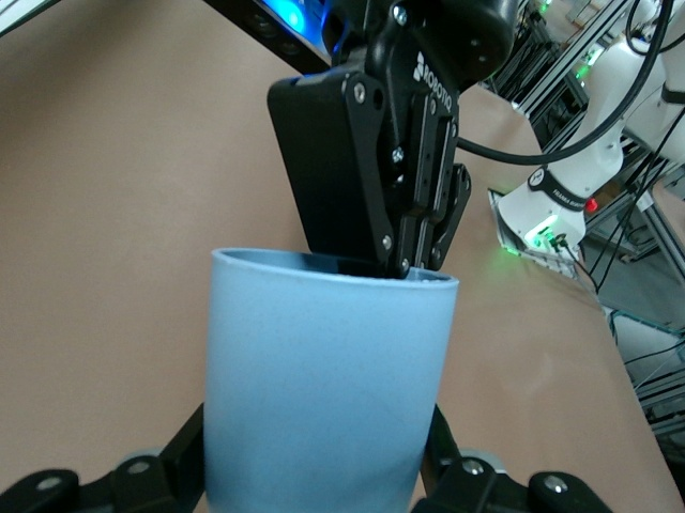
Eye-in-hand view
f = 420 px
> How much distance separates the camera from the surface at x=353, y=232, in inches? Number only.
6.6
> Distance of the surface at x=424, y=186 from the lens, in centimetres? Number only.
18.0
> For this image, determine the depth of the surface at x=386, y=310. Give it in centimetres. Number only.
10.4
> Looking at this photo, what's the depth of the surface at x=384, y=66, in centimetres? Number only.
16.1
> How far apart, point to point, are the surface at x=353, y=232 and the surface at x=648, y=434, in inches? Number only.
32.1
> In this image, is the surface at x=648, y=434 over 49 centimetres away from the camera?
yes
